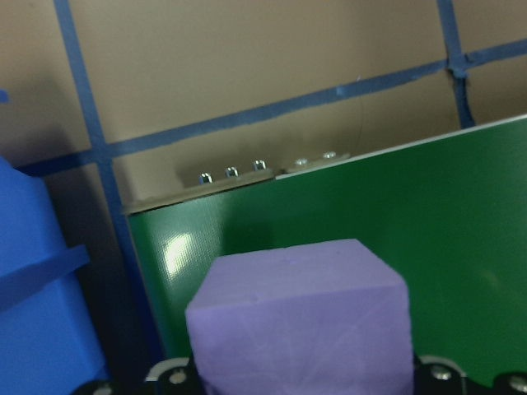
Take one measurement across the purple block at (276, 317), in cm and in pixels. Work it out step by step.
Physical size ≈ 7.0 cm
Endpoints: (185, 317), (409, 317)
Apparent size = 409 - 185 = 224 px
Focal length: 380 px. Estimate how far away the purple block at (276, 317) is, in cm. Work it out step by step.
Depth = focal length · physical size / apparent size = 380 · 7.0 / 224 = 11.9 cm
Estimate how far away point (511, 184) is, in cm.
17.8
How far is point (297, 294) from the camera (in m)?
0.12
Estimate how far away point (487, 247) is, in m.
0.18
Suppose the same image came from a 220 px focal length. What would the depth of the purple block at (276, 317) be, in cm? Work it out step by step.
Depth = focal length · physical size / apparent size = 220 · 7.0 / 224 = 6.9 cm
